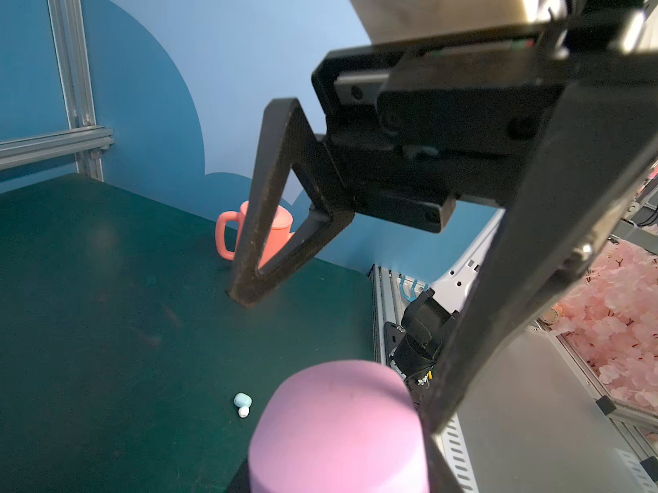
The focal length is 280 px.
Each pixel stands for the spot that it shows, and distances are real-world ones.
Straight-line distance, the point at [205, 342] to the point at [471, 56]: 41.0 centimeters.
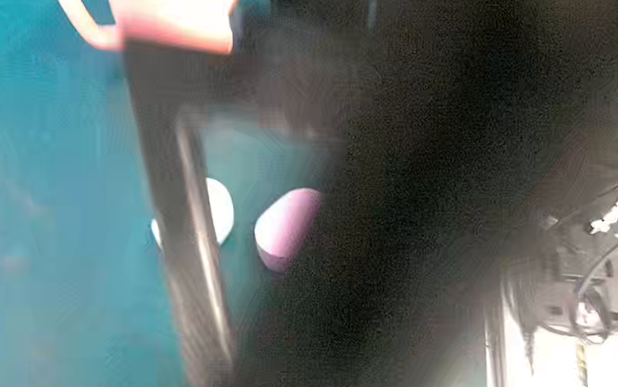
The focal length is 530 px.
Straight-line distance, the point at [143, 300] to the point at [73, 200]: 10.0 centimeters.
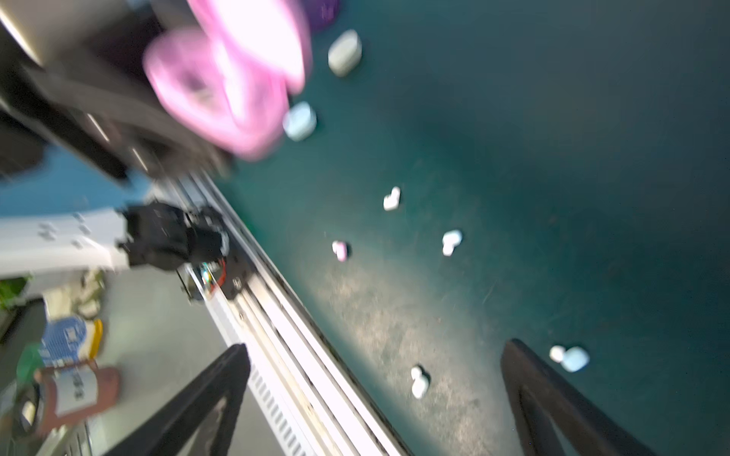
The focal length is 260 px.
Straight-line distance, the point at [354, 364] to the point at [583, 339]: 25.6 centimeters.
